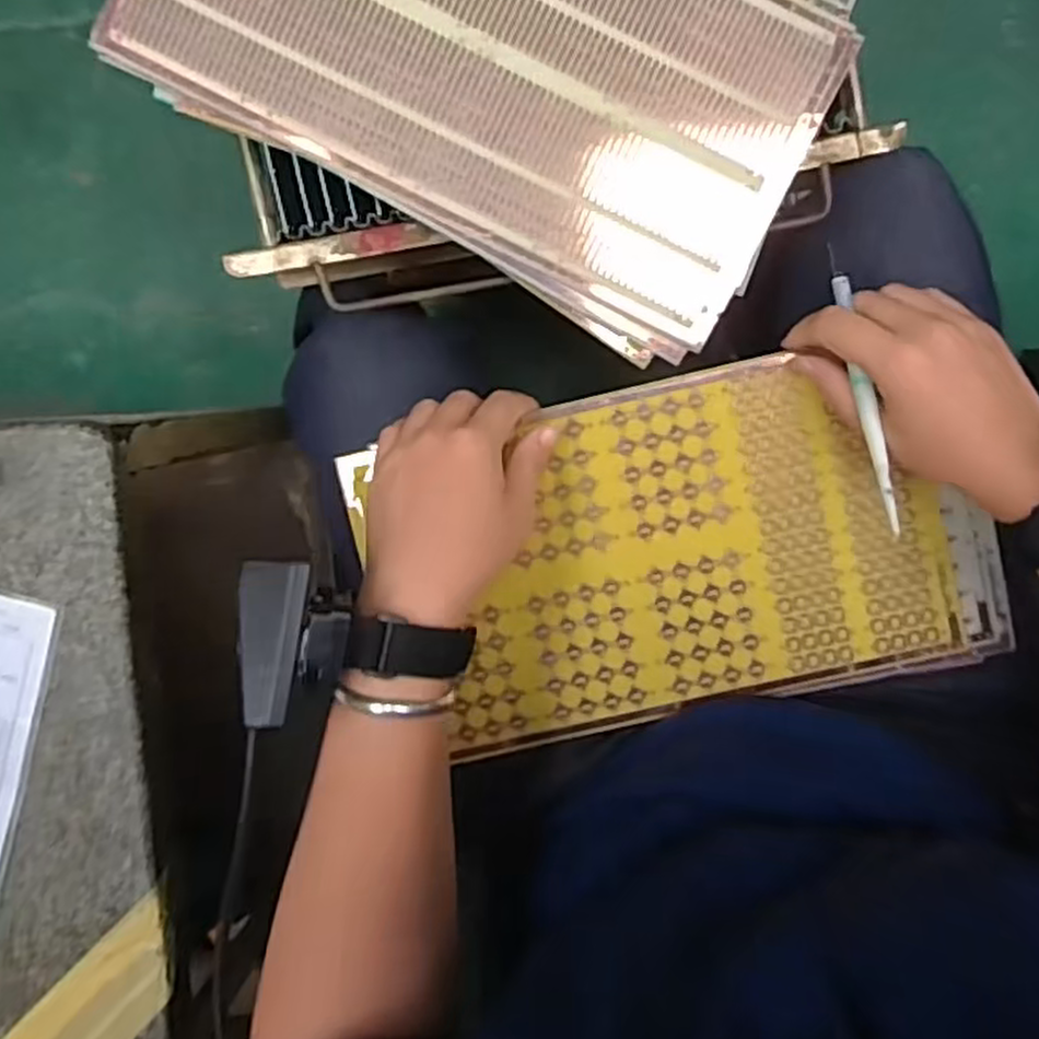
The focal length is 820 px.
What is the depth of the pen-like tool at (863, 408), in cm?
41.4
